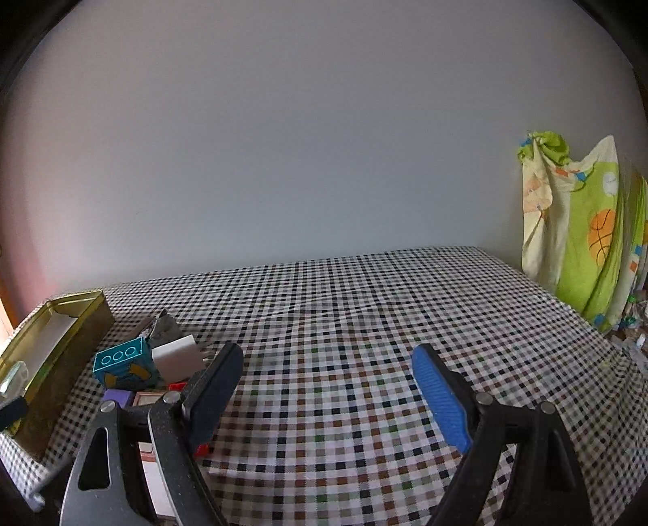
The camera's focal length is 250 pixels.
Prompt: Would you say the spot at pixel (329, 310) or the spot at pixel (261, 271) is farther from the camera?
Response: the spot at pixel (261, 271)

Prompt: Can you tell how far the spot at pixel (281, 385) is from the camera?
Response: about 19.9 cm

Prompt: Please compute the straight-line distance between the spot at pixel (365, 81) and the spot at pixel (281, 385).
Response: about 47.0 cm

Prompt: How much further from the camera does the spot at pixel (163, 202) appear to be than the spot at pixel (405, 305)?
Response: about 7.3 cm

